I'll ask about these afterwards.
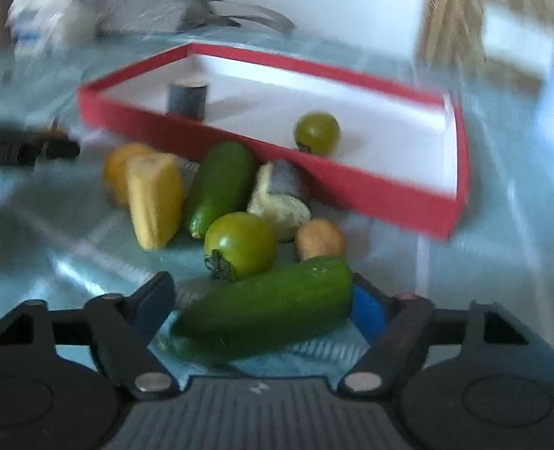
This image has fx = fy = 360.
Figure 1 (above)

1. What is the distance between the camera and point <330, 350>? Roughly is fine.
0.15 m
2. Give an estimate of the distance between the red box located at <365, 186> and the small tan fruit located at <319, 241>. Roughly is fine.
0.05 m
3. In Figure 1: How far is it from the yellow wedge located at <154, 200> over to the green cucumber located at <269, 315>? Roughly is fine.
0.08 m
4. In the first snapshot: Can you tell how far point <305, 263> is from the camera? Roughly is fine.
0.14 m
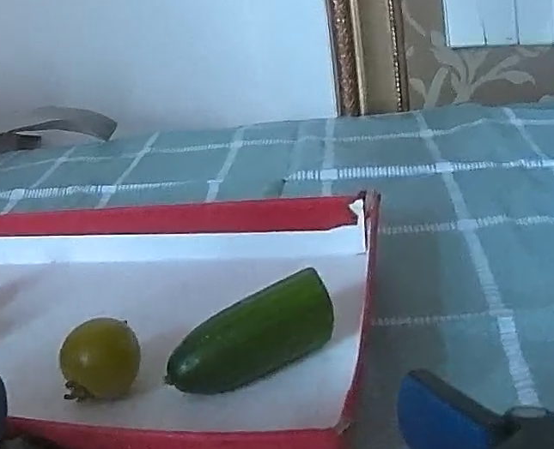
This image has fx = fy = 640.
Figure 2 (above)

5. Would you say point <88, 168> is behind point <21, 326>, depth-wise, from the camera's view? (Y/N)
Y
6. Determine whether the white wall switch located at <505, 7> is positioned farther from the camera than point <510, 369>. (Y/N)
Y
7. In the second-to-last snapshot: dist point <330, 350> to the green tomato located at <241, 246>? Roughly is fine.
0.06 m
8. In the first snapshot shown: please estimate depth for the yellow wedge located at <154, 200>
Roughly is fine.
0.16 m
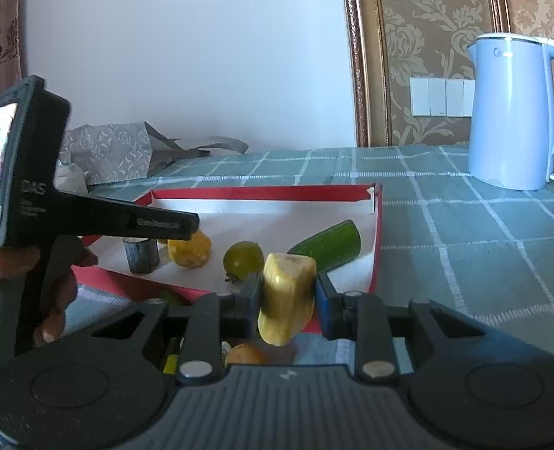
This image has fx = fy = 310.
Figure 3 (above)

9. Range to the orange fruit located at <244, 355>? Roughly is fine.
0.17 m
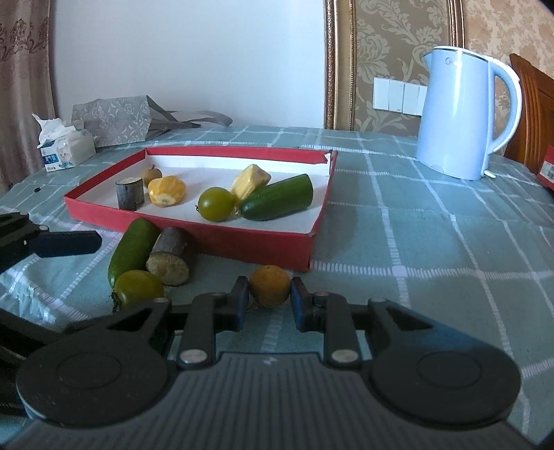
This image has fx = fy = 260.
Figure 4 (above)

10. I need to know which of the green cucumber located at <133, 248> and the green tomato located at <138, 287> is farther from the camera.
The green cucumber
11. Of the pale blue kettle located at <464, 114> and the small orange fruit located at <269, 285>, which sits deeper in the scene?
The pale blue kettle
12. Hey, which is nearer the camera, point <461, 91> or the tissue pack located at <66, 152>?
Point <461, 91>
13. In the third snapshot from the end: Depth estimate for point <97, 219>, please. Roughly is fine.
0.39 m
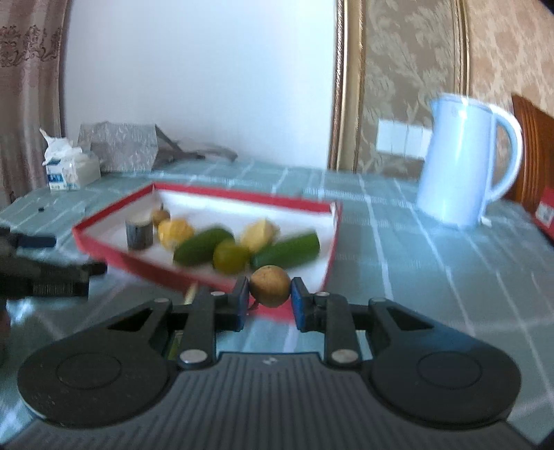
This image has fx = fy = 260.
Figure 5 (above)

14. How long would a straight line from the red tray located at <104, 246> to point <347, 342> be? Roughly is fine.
0.27 m
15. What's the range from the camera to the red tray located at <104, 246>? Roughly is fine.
0.24 m
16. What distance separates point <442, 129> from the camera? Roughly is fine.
0.37 m
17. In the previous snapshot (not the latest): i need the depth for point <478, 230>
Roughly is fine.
0.23 m
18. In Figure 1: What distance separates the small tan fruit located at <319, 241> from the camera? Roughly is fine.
0.18 m
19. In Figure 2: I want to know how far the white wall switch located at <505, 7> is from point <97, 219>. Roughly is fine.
0.53 m
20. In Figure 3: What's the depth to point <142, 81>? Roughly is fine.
0.81 m
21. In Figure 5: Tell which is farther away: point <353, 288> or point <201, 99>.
Point <201, 99>
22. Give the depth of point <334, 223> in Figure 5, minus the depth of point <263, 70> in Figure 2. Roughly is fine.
-0.46 m
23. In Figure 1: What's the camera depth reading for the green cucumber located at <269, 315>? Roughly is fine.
0.12 m
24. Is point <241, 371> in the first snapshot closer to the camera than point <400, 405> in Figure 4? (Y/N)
N
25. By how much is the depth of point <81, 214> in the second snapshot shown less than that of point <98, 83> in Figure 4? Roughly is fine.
0.40 m
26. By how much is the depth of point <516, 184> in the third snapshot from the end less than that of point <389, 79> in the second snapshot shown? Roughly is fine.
0.35 m
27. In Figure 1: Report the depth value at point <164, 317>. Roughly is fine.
0.11 m
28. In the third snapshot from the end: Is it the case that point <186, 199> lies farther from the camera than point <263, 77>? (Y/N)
N
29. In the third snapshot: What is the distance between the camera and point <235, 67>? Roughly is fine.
0.75 m
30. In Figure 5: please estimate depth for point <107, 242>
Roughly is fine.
0.30 m
